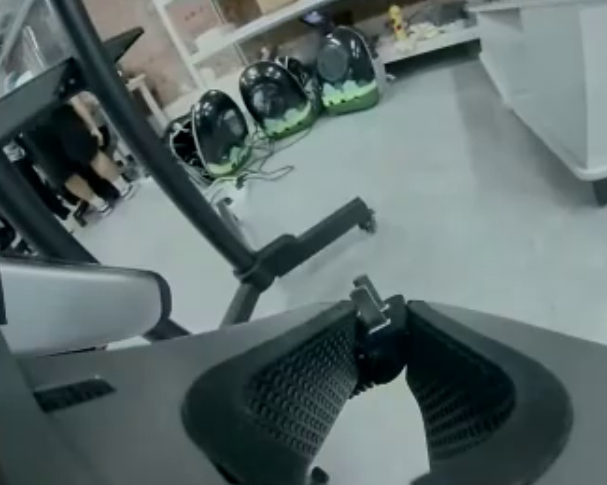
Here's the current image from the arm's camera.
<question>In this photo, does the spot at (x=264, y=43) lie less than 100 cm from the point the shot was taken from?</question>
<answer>no</answer>
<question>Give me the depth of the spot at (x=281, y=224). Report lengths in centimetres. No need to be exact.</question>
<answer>92 cm</answer>
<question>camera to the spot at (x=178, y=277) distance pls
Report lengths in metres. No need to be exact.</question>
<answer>1.02 m</answer>
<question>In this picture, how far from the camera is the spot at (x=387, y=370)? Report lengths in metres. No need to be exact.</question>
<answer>0.11 m</answer>
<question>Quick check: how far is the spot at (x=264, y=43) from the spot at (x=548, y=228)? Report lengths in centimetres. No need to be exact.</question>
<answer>238 cm</answer>
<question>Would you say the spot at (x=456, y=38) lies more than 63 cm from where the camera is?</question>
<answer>yes</answer>
